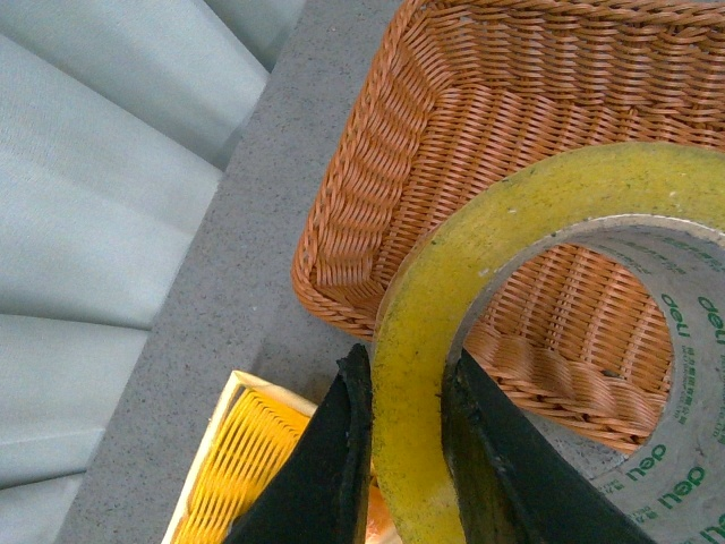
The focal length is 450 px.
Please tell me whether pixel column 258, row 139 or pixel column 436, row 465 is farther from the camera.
pixel column 258, row 139
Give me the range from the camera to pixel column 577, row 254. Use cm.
29.3
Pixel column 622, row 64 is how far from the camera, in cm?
28.2
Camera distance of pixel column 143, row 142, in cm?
35.9
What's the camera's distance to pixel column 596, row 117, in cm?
30.9
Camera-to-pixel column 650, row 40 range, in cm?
26.6
